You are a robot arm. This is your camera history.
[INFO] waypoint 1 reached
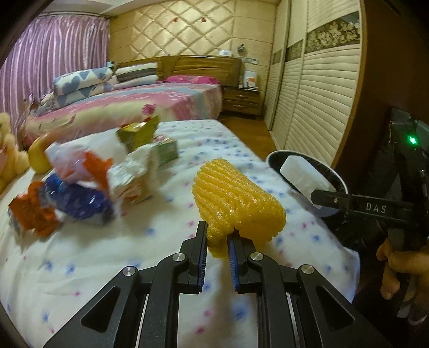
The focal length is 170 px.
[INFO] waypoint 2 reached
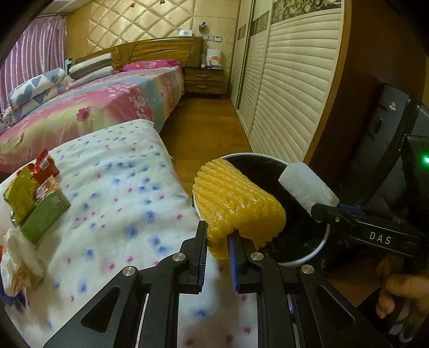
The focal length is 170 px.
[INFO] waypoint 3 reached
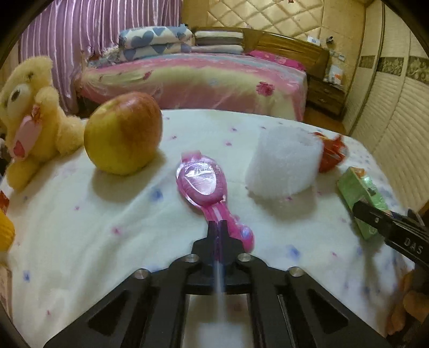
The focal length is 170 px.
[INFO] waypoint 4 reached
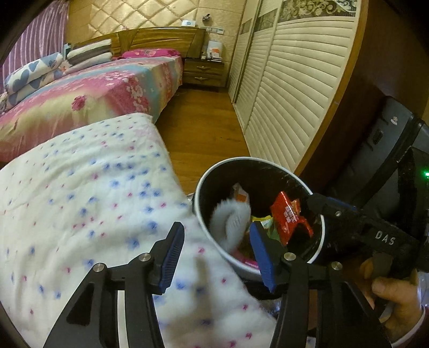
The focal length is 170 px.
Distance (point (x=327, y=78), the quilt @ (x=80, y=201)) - 68.2 cm
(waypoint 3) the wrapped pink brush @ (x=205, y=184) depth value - 13.9 cm
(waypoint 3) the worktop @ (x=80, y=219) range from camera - 11.4 cm
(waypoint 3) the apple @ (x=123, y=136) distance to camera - 11.3 cm
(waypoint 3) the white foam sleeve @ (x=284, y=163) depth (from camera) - 11.8 cm
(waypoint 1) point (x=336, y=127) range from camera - 56.4 cm
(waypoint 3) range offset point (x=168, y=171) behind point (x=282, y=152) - 4.2 cm
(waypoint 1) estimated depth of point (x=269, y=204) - 10.7 cm
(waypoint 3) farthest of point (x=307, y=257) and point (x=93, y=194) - Point (x=93, y=194)
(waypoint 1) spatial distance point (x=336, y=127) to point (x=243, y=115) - 192.3 cm
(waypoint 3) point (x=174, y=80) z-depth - 57.9 cm
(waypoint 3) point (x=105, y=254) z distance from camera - 9.7 cm
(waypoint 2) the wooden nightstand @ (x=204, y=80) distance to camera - 188.4 cm
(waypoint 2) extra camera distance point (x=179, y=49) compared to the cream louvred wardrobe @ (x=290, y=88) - 106.0 cm
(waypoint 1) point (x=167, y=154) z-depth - 26.5 cm
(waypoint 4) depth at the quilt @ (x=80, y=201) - 14.5 cm
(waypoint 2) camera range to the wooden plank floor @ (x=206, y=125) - 141.8 cm
